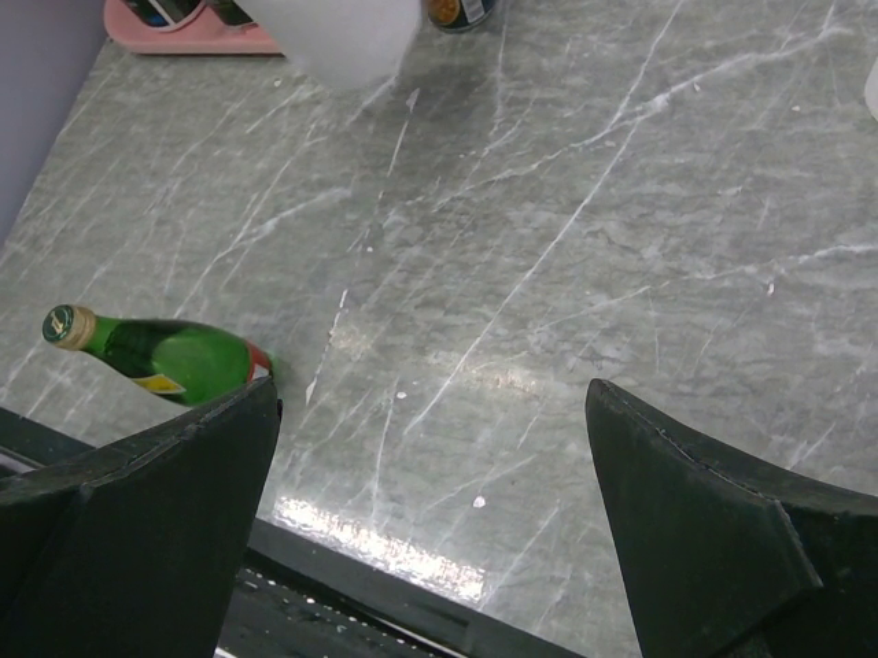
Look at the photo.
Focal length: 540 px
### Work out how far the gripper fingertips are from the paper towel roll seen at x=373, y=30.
13.7 in

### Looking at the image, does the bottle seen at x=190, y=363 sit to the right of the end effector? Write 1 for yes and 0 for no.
0

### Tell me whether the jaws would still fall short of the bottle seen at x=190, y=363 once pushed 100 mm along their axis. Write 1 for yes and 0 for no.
1

